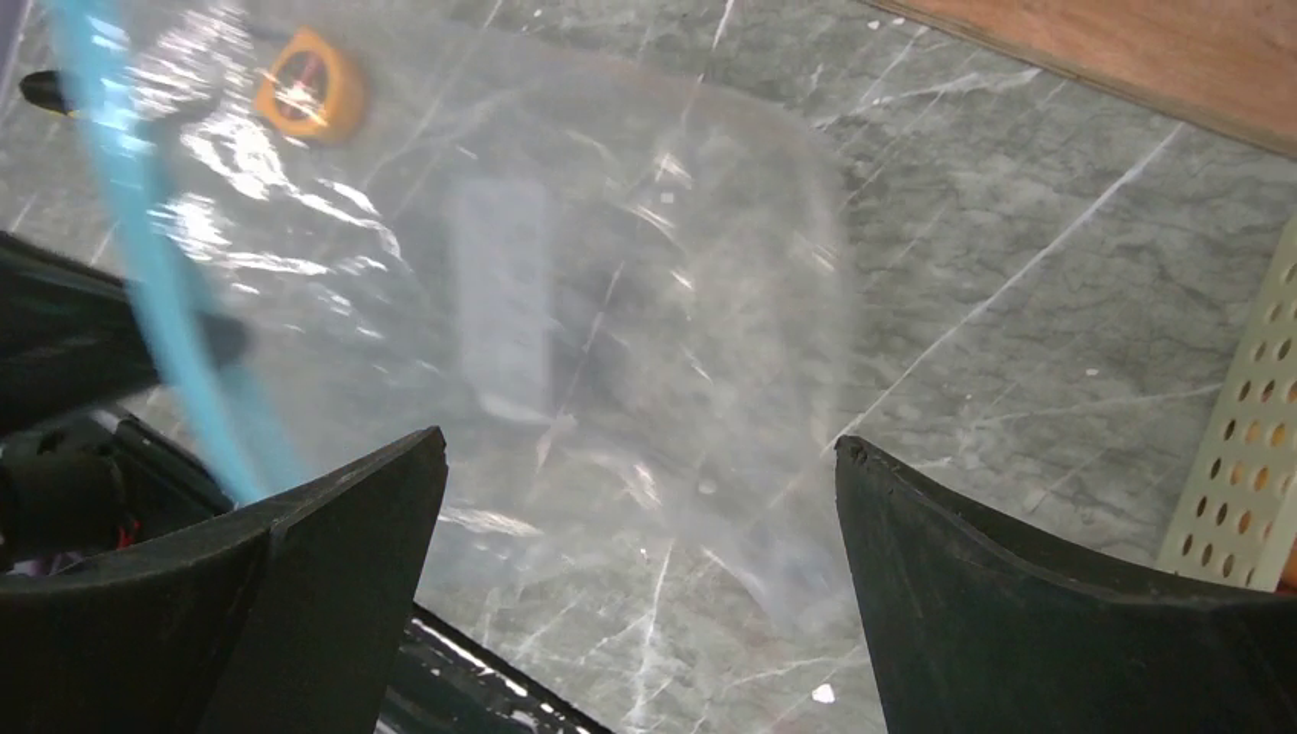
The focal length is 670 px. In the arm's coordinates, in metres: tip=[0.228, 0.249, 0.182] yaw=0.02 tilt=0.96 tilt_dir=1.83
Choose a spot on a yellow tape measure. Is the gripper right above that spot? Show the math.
Yellow tape measure: at (308, 100)
Where the gripper would land: (769, 421)
Gap right in the image ≈ -0.272 m
Gap up in the image ≈ 0.189 m
Image right, in the arm's axes = (cos(yaw), sin(yaw)) = (cos(0.02), sin(0.02)) = (1.000, 0.020)
Image up, in the arm's axes = (-sin(yaw), cos(yaw)) = (-0.020, 1.000)
Move = gap right * image right + gap up * image up = -0.272 * (1.000, 0.020) + 0.189 * (-0.020, 1.000) = (-0.276, 0.184) m
New position = tip + move = (0.228, 0.249) + (-0.276, 0.184) = (-0.048, 0.433) m
Length of the move = sqrt((-0.276)^2 + 0.184^2) = 0.332 m
Lined up (within 0.02 m)? 0.332 >= 0.02, so no
